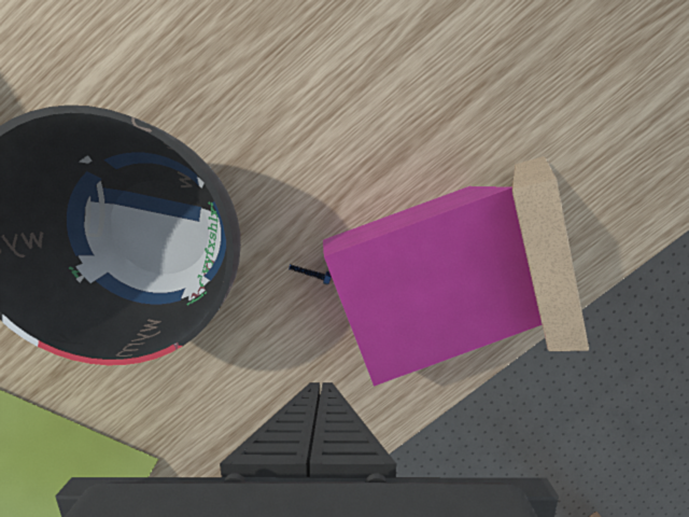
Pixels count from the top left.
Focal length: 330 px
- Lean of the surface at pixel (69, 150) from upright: 20°
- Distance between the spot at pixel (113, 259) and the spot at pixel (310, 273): 11.8 cm
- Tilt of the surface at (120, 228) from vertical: 90°
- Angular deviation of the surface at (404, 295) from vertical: 90°
